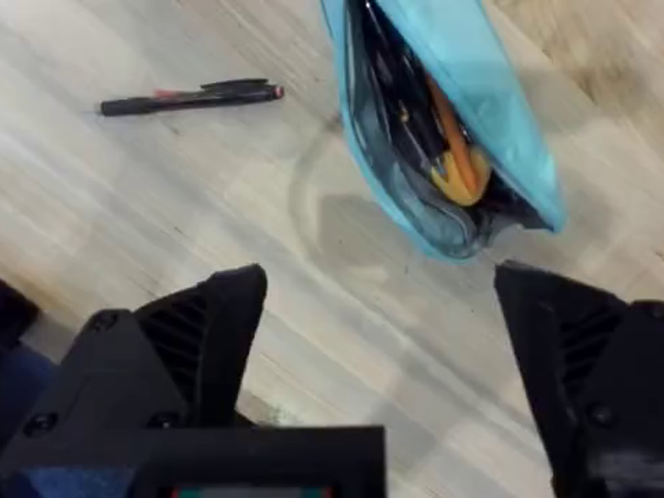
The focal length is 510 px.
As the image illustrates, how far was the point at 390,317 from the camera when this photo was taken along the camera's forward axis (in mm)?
411

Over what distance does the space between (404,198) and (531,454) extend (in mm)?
285

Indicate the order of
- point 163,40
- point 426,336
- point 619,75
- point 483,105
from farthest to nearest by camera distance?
point 426,336 > point 163,40 > point 619,75 > point 483,105

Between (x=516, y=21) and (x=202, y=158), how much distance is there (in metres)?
0.24

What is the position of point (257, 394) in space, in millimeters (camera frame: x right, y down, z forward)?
(-64, 128, 452)

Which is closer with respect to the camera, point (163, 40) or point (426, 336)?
point (163, 40)

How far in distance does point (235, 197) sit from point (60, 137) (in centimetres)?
13.7

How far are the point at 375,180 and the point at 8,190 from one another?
30.7 centimetres

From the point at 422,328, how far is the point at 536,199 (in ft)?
0.56

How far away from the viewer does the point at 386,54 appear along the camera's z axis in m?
0.31

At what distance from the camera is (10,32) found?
0.38 meters

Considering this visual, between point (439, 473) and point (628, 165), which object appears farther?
point (439, 473)

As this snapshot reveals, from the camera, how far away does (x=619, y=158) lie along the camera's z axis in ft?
1.13

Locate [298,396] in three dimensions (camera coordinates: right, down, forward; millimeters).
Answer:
(-29, 129, 448)

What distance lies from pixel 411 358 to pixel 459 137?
19.3cm

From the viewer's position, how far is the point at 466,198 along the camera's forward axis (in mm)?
340

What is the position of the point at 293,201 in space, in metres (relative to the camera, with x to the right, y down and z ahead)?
(-0.028, -0.037, 0.389)

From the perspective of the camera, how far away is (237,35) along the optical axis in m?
0.35

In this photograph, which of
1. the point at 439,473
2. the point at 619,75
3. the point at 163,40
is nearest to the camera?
the point at 619,75

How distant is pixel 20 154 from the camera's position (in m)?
0.41

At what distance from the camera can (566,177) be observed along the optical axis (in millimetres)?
355

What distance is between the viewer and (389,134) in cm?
31.3

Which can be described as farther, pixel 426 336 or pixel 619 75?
pixel 426 336
